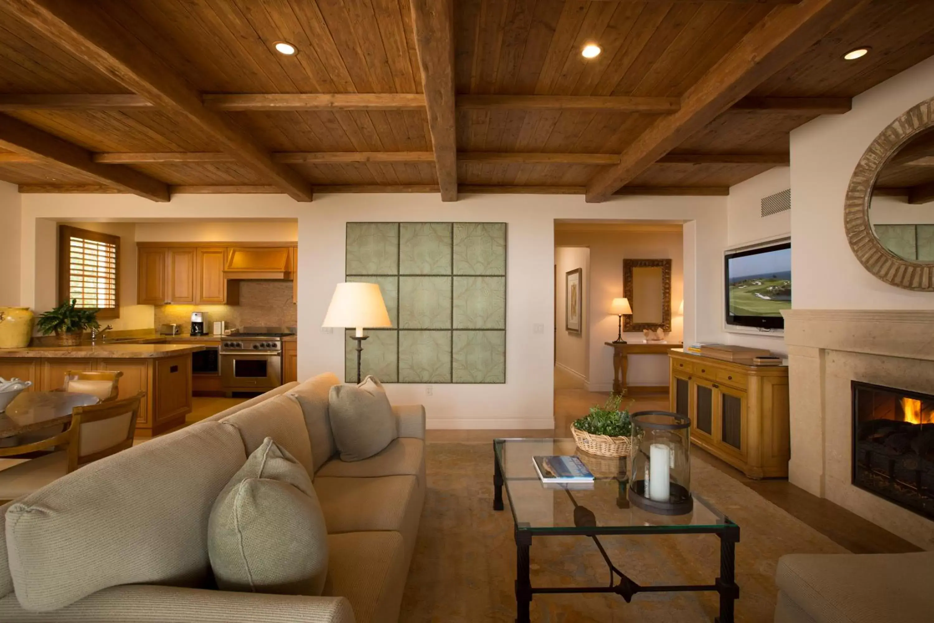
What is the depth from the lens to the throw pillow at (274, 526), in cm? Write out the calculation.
Edges: (267, 436), (267, 592)
True size across the view ≈ 37.4 cm
Size in pixels = 592 - 436 = 156 px
Focal length ≈ 450 px
Distance = focal length * true size / size in pixels = 450 * 37.4 / 156 = 107.9 cm
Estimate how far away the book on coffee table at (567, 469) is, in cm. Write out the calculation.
Edges: (536, 470), (588, 469)
True size across the view ≈ 25.0 cm
Size in pixels = sqrt((588 - 536)^2 + (470 - 469)^2) = 52 px
Distance = focal length * true size / size in pixels = 450 * 25.0 / 52 = 216.3 cm
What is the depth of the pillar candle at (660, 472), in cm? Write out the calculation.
Edges: (660, 443), (658, 501)
True size across the view ≈ 22.9 cm
Size in pixels = sqrt((660 - 658)^2 + (501 - 443)^2) = 58 px
Distance = focal length * true size / size in pixels = 450 * 22.9 / 58 = 177.7 cm
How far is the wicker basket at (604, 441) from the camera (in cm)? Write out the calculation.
Edges: (572, 436), (630, 448)
True size across the view ≈ 29.4 cm
Size in pixels = sqrt((630 - 572)^2 + (448 - 436)^2) = 59 px
Distance = focal length * true size / size in pixels = 450 * 29.4 / 59 = 224.2 cm
